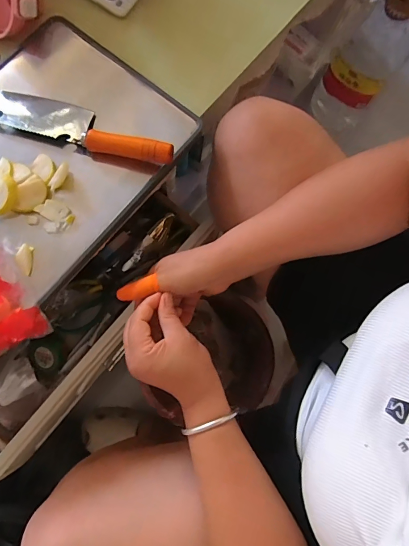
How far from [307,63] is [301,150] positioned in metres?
0.526

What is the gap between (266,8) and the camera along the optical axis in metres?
0.470

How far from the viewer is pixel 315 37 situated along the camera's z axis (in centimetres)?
87.5

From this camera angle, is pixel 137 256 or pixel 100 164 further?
pixel 137 256

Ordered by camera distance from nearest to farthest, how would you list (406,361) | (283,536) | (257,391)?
1. (406,361)
2. (283,536)
3. (257,391)

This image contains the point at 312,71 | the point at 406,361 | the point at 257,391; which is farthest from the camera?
the point at 312,71

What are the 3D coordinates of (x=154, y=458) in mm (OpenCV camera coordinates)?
(-61, 225, 430)

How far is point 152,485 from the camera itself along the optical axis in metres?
0.388

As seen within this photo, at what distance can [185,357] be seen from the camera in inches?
14.19

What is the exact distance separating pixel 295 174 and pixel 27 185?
29.3 cm

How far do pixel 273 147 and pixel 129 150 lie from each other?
159mm

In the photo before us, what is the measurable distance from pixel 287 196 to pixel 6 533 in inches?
27.85

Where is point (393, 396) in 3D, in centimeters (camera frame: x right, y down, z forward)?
(14.2, 9.4, 27.9)

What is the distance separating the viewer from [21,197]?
371 mm

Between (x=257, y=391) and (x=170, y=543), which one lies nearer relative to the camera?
(x=170, y=543)

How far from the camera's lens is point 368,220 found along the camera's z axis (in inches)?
13.93

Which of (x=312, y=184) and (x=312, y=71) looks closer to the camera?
(x=312, y=184)

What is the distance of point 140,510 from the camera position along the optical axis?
36.9 cm

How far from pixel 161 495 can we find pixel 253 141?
402 millimetres

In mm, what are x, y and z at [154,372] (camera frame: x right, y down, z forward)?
(-50, 98, 350)

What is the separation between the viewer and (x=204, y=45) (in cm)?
45.4

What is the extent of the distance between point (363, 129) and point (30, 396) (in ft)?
3.262

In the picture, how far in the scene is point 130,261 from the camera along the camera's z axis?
66.2cm
